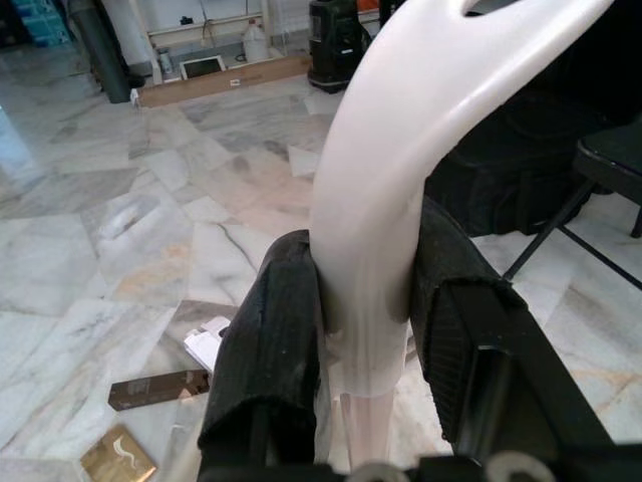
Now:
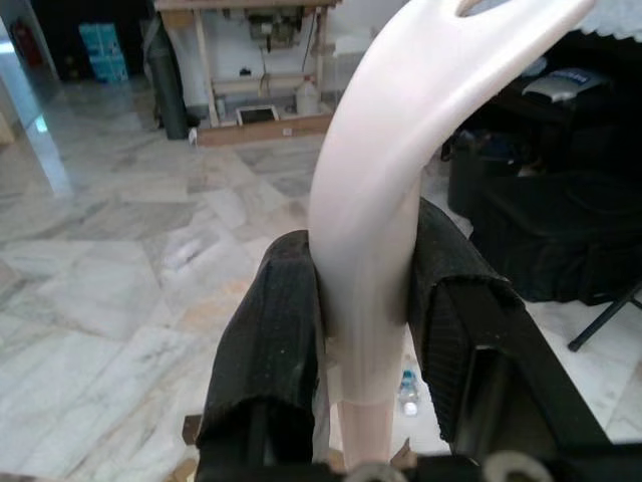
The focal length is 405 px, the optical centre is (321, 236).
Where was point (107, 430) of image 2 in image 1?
[39, 405]
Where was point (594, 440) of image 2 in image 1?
on the gripper
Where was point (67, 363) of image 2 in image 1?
[0, 344]
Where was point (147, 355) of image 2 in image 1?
[81, 329]
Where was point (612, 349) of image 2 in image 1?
[545, 277]
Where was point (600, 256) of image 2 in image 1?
[534, 183]
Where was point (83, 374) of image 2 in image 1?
[16, 353]
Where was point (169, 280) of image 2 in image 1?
[105, 251]
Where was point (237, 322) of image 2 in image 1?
on the gripper
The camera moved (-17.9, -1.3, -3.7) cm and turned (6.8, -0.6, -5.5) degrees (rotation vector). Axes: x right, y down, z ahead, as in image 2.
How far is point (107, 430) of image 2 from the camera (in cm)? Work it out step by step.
Match in image 1: (39, 405)
Lens distortion: small
With the camera's turn undone = (39, 405) rotated by (-6.8, 0.6, 5.5) degrees = (12, 433)
Shift in x = 12 - 107 = -95 px
Pixels from centre = 12 - 321 = -309 px
Depth = (focal length × move right - pixels from centre × move ahead) / shift = (405 × (-17.9) - (-309) × (-3.7)) / (-95) = (-7249.5 - 1143.3) / (-95) = -8392.8 / (-95) = 88.3 cm
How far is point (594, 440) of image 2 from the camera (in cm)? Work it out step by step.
Match in image 1: it moves with the camera, so can't triangulate
Depth ≈ 5.2 cm
